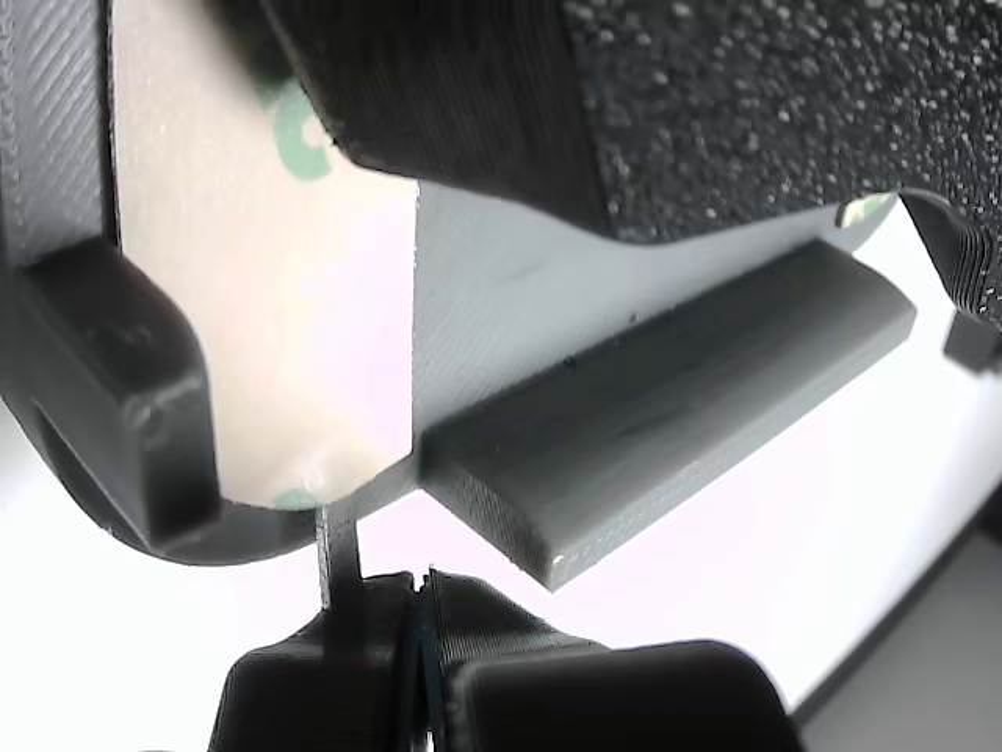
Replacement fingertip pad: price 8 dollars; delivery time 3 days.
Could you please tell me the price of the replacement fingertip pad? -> The replacement fingertip pad costs 8 dollars.
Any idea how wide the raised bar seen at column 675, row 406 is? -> Approximately 0.9 inches.
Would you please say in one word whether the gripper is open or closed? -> Closed
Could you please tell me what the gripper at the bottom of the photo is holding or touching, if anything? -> The gripper's tips appear to be at a thin grey strip that hangs below the beige piece with green markings.
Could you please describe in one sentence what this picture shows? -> A close-up view shows dark gripper jaws at the bottom, near a grey plastic-looking part with raised blocks and a beige piece with green markings, against a bright white background.
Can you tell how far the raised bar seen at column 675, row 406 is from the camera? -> Close to 5.2 inches.
